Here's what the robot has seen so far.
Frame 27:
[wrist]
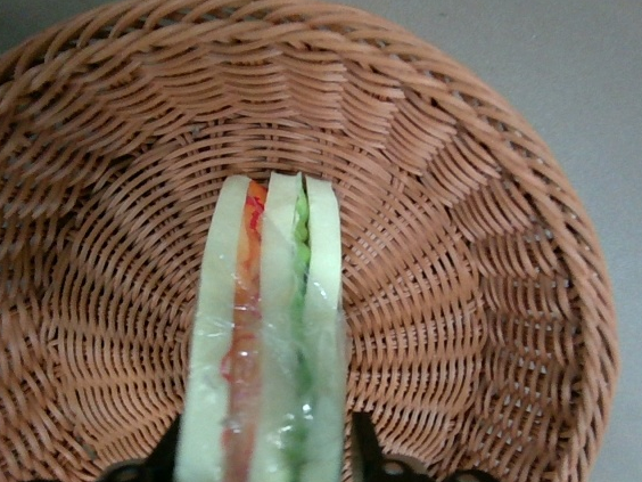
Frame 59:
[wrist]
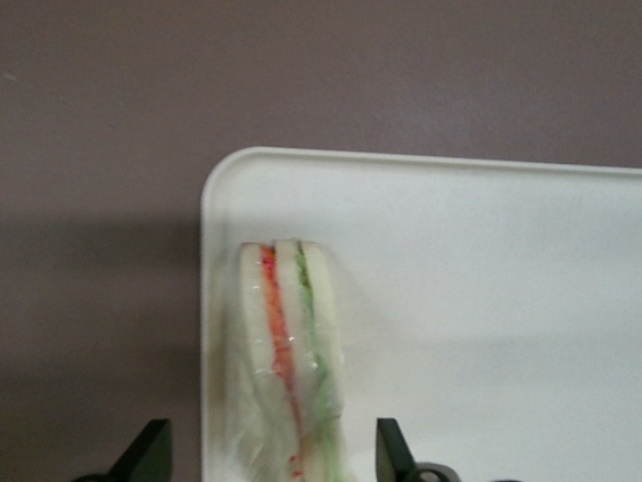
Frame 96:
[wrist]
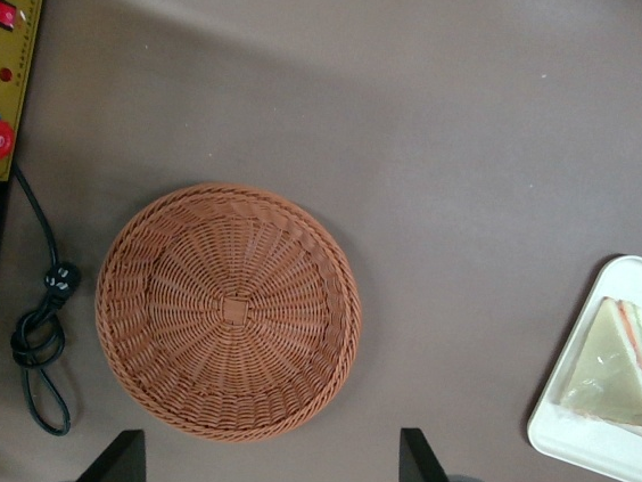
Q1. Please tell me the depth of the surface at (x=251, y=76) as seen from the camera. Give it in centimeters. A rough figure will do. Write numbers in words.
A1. Fifty-one centimetres.

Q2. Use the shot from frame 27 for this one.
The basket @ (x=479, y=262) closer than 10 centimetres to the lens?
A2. No.

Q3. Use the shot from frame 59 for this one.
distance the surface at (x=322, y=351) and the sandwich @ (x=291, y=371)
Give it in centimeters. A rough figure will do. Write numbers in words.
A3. Two centimetres.

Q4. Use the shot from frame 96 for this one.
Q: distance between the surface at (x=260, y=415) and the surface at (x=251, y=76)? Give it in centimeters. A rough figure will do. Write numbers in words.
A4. Thirty-nine centimetres.

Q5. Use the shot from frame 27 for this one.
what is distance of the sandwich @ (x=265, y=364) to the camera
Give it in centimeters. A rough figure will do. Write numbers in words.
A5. Fourteen centimetres.

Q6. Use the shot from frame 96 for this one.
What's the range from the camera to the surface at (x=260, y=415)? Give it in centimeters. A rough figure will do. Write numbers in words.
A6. Fifty-one centimetres.

